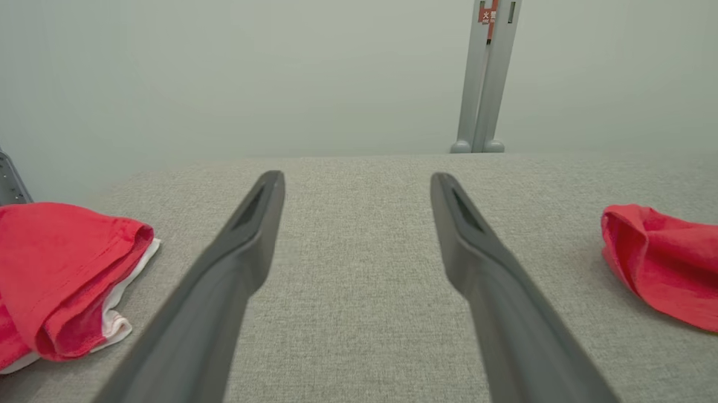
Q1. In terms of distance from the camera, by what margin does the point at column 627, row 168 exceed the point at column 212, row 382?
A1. 32.4 cm.

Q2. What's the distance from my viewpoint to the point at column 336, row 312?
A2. 23.8 cm.

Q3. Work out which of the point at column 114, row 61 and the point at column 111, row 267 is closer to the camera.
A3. The point at column 111, row 267.

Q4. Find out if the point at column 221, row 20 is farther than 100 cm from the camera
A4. No.

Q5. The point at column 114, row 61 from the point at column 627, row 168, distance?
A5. 79.4 cm.

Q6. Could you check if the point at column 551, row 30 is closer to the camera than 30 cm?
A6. No.

